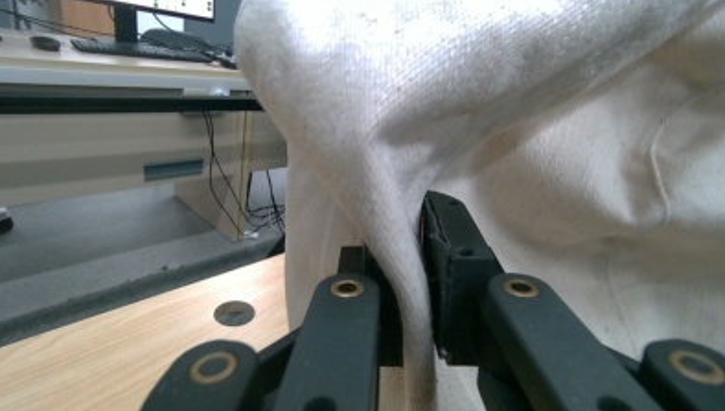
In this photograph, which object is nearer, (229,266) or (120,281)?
(120,281)

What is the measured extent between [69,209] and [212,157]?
741 millimetres

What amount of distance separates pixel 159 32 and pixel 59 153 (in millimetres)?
896

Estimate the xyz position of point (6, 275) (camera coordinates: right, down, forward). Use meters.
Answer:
(-1.146, 0.225, 1.300)

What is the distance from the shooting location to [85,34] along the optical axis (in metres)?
1.553

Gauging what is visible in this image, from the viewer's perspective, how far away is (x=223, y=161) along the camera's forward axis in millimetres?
1586

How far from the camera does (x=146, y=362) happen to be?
0.417m

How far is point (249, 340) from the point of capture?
469 millimetres

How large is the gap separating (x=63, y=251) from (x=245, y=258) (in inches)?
25.18

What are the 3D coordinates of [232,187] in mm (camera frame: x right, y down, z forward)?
(-536, -76, 1661)

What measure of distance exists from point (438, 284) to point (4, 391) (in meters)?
0.463

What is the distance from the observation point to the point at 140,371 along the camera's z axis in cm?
40.5

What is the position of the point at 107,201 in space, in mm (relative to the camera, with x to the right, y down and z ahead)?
(-1174, -17, 1852)

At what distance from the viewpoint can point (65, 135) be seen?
117.5 cm

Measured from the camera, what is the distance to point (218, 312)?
0.503m

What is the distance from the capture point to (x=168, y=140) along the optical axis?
4.602 feet

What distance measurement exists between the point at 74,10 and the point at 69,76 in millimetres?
685

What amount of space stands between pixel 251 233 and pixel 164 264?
400 millimetres

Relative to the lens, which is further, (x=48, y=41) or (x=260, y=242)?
(x=260, y=242)

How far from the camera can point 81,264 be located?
141.4cm

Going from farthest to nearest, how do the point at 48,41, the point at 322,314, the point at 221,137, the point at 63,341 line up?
the point at 221,137 → the point at 48,41 → the point at 63,341 → the point at 322,314

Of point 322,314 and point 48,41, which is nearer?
point 322,314

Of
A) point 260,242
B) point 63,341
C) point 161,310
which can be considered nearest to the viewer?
point 63,341
